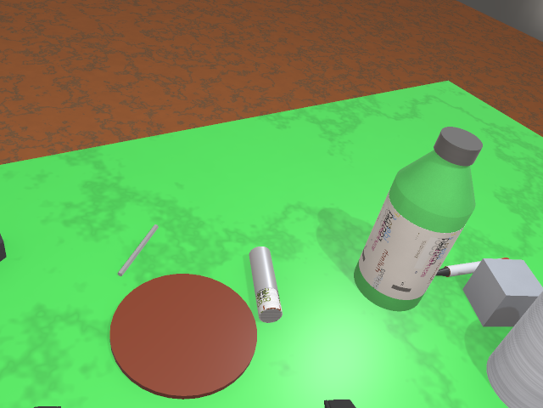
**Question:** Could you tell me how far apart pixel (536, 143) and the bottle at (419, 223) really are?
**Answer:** Around 0.474 m.

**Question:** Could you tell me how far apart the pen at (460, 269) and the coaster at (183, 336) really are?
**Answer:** Around 0.263 m.

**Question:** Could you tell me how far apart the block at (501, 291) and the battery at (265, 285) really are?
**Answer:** Around 0.193 m.

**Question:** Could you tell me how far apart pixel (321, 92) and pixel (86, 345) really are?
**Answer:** Around 2.445 m.

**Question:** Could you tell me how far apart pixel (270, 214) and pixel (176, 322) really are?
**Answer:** Around 0.158 m.

